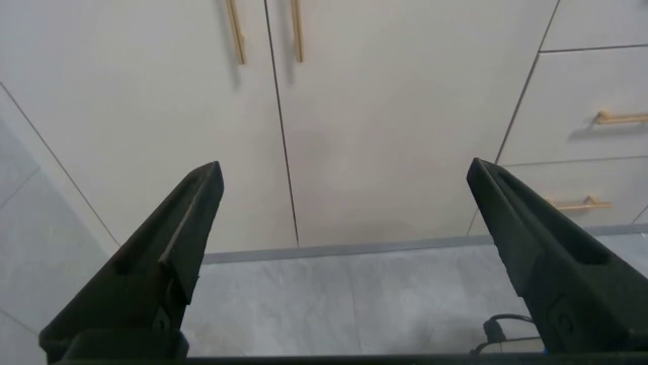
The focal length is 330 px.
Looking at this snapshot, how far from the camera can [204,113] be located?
1.795ft

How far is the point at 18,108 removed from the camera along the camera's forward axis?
0.521m

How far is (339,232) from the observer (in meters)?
0.781

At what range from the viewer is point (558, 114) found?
1.918 feet

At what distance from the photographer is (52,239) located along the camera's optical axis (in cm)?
60.1

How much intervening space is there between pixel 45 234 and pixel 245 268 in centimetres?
41.6

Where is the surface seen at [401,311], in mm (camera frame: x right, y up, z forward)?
(184, -290, 761)

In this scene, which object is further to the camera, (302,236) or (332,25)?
(302,236)

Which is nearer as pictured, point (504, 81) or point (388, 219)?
point (504, 81)

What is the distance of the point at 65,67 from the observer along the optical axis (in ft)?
1.608

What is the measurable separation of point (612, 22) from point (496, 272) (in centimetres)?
57.0

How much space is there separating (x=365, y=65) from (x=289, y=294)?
0.549 m

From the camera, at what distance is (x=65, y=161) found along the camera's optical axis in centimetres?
60.1

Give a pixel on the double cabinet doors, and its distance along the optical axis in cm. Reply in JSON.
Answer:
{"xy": [284, 122], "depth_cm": 56.4}

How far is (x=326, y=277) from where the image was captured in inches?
32.38

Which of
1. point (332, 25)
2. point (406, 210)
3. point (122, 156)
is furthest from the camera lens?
point (406, 210)

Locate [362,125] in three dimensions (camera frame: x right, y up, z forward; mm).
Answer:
(72, 106, 579)

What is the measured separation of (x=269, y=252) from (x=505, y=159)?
572 mm
